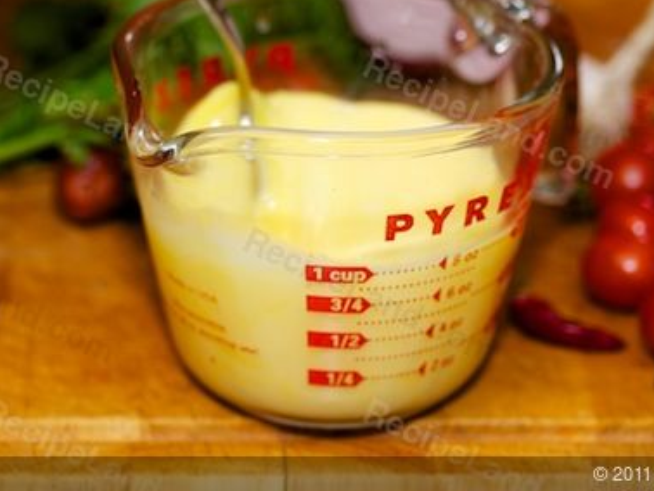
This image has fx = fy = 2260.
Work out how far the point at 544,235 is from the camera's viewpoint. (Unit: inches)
I'd say 23.4 in.
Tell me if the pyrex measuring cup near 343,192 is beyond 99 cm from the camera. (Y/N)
N.
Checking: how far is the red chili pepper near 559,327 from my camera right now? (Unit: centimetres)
54.8 cm from the camera.
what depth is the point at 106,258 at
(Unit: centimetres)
Approximately 58.0 cm.
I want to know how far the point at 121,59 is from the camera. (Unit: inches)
It's about 20.0 in away.
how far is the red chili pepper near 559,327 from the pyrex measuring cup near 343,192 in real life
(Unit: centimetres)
Straight line: 8.0 cm.
